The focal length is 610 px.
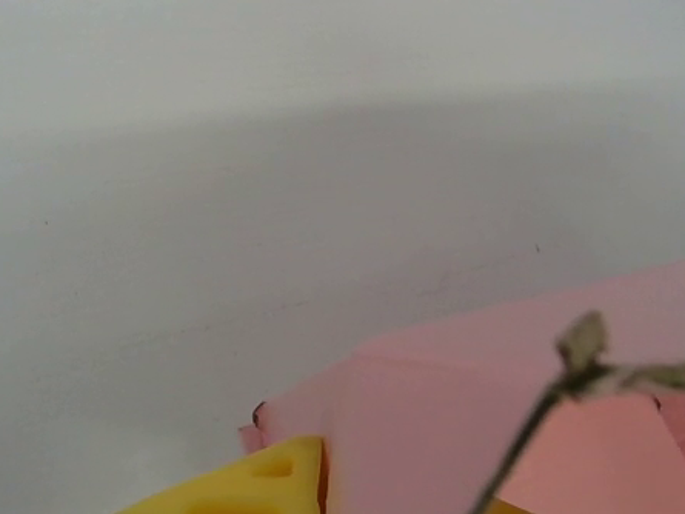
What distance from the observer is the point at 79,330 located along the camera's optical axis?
0.656 feet

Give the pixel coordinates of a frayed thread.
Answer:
(582, 343)

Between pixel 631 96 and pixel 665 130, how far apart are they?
23 millimetres

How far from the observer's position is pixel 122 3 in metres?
0.26

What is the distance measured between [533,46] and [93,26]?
20.9 cm

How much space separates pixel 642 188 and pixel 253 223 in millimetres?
178

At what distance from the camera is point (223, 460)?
7.52 inches

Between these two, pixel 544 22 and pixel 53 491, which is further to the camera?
pixel 544 22

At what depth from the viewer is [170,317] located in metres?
0.21

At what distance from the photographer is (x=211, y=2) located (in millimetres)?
275

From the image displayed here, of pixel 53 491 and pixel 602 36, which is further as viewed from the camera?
pixel 602 36

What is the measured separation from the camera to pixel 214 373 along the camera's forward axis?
203 mm

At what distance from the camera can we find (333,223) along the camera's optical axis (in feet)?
0.78

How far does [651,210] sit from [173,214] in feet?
0.68

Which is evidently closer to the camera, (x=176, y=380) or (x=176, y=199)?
(x=176, y=380)

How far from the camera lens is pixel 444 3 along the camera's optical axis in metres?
0.30

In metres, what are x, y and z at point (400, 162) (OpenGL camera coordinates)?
(0.025, 0.040, -0.256)

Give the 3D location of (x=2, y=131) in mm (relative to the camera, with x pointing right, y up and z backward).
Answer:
(-130, 48, -226)
